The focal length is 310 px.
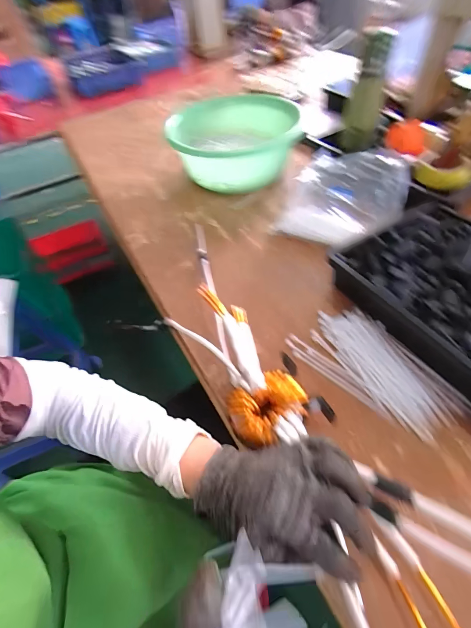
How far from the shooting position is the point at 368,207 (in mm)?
601

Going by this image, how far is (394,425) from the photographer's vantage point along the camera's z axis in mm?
379

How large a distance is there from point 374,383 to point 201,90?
4.496 ft

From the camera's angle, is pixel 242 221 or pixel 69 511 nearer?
pixel 69 511

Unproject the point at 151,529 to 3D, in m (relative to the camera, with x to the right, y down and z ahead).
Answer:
(-0.107, 0.278, 0.404)

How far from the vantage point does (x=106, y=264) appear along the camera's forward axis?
1608 mm

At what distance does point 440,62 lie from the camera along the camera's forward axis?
0.787 metres

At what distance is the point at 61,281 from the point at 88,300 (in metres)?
0.149

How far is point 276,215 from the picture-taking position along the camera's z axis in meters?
0.663

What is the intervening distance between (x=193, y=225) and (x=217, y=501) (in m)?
0.527

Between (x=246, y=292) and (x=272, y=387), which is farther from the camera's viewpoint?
(x=246, y=292)

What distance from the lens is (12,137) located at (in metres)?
1.063

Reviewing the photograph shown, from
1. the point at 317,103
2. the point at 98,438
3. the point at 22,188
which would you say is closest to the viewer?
the point at 98,438

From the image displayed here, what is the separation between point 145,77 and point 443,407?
61.66 inches

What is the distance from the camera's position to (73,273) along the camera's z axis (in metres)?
1.530

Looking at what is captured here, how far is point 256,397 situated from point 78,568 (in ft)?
0.843

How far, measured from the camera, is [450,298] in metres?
0.431

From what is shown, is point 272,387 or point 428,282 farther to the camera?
point 428,282

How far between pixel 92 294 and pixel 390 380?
4.875ft

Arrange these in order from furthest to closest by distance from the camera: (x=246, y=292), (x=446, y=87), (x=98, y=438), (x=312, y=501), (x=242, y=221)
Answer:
1. (x=446, y=87)
2. (x=242, y=221)
3. (x=246, y=292)
4. (x=98, y=438)
5. (x=312, y=501)

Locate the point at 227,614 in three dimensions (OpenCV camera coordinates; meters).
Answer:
(-0.005, 0.189, 0.198)

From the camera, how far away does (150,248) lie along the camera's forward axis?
2.049 feet

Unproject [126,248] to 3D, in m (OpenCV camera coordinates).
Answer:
(-0.218, -0.131, 0.629)
